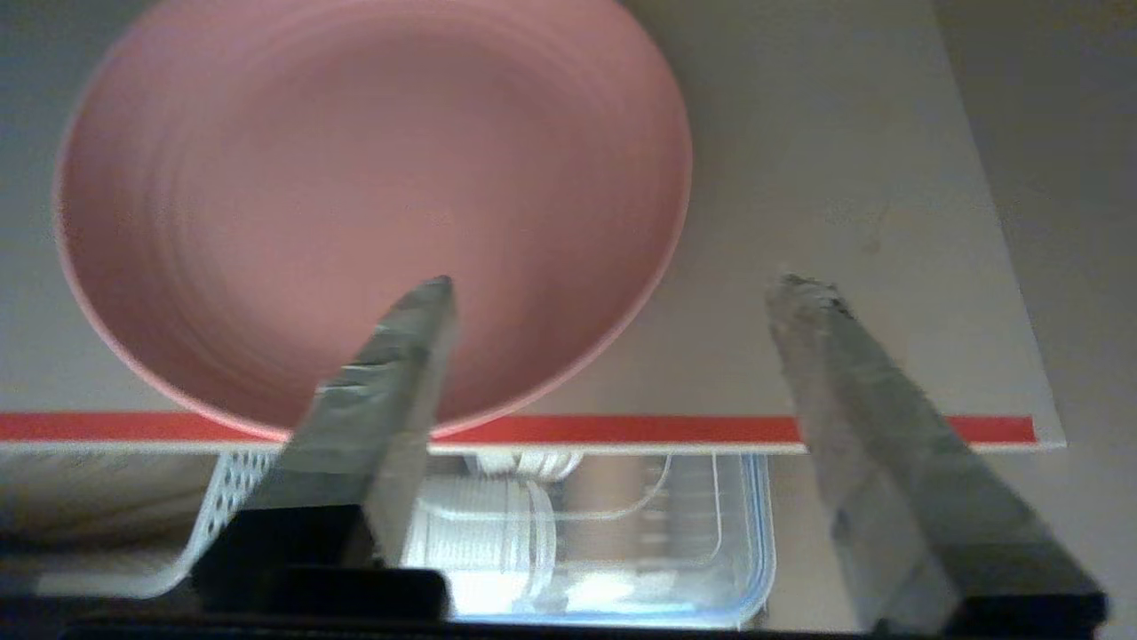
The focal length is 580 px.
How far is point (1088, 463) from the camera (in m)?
0.173
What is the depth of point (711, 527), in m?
0.366
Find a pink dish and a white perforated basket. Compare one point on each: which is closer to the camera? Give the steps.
Pink dish: at (355, 196), depth ≈ 21.5 cm
White perforated basket: at (214, 497), depth ≈ 39.1 cm
Depths: 21.5 < 39.1
Closer to the camera: pink dish
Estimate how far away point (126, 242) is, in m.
0.185
